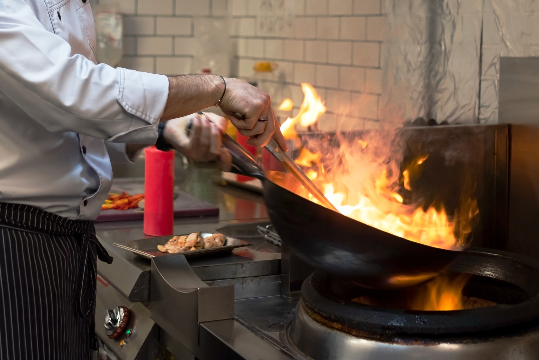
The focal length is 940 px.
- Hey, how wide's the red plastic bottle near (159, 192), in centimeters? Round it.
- 7 cm.
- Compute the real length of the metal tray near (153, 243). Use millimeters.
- 292 mm.
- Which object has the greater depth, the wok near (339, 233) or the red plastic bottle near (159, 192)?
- The red plastic bottle.
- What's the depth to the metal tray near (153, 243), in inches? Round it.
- 79 in.
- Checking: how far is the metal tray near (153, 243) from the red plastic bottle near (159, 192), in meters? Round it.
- 0.18 m.
